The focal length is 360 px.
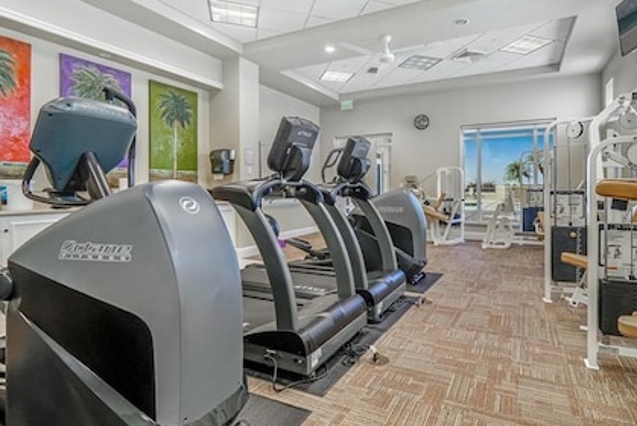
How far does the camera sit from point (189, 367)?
1.29 metres

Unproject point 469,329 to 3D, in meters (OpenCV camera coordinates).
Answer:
(1.22, 0.92, 2.79)

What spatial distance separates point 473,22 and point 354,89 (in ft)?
14.3

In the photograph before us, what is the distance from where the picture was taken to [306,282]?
3.94 metres

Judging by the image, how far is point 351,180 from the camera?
136 inches

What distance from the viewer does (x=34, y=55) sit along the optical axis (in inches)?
169

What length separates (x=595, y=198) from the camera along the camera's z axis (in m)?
2.10

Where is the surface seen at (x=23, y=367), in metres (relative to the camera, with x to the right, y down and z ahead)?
(-1.03, 0.54, 1.46)

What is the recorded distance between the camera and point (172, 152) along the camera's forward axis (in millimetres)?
5859

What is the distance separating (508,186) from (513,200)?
331 mm

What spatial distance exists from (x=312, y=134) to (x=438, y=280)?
2.72 m

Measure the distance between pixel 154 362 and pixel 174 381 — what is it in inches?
3.5

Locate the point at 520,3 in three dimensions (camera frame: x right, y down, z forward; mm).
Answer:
(2448, -2519, 3878)

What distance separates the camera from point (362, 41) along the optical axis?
520 cm

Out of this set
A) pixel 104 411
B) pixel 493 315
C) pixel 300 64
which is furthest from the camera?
pixel 300 64

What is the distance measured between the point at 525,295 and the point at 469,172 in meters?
5.25

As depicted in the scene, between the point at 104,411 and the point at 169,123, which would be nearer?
the point at 104,411

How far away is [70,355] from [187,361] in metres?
0.40

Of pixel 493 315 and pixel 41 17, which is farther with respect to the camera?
pixel 41 17

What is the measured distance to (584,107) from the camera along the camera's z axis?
667cm

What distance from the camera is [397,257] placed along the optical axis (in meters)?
4.02

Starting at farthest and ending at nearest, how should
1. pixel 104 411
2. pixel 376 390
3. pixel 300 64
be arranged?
pixel 300 64 > pixel 376 390 > pixel 104 411

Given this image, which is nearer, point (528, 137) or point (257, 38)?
point (257, 38)
